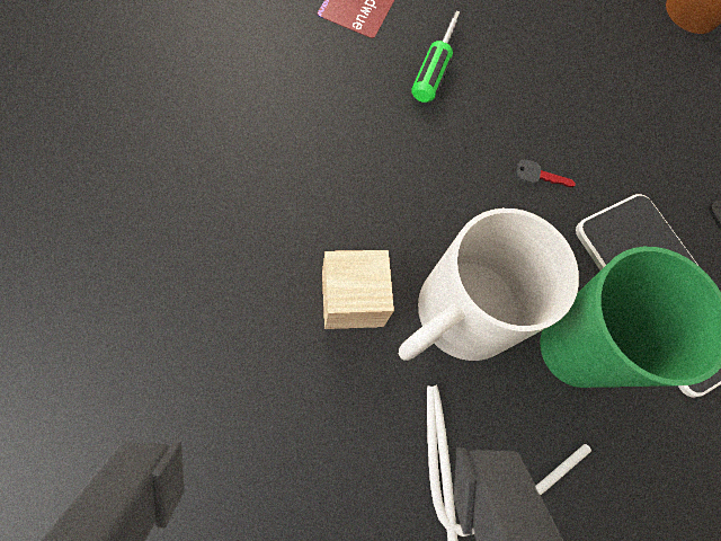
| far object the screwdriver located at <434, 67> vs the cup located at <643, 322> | screwdriver |
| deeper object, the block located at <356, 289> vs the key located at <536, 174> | key |
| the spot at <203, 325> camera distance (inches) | 13.8 |
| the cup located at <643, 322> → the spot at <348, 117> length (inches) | 10.3 |
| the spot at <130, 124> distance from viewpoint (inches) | 15.6 |
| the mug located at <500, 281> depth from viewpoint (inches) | 15.1 |
